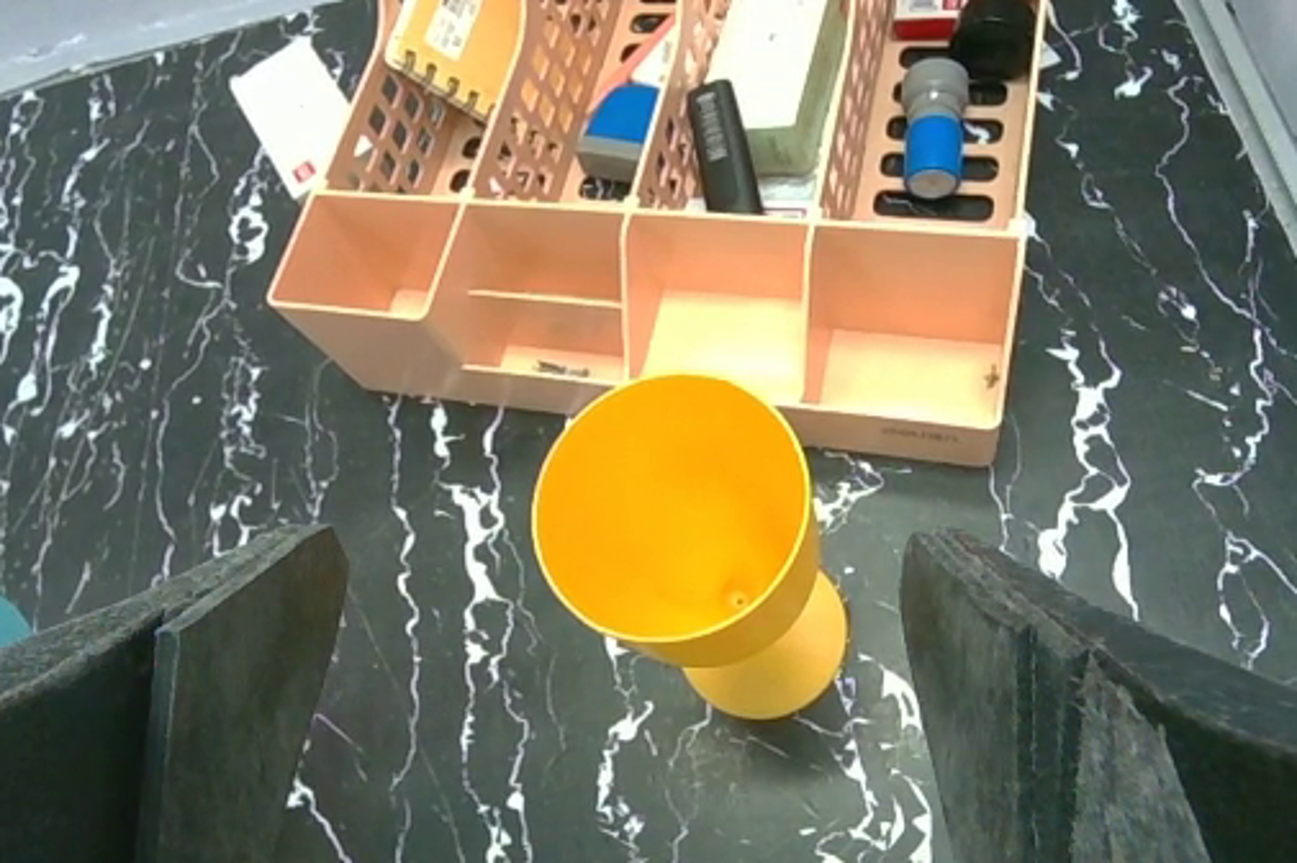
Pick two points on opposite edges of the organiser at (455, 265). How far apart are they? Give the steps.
Real span ≈ 33.3 cm
Opposite edges: (371, 62), (1029, 136)
Span in pixels = sqrt((1029 - 371)^2 + (136 - 62)^2) = 662 px
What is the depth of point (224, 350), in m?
0.569
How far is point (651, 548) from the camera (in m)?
0.359
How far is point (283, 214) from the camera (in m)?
0.601
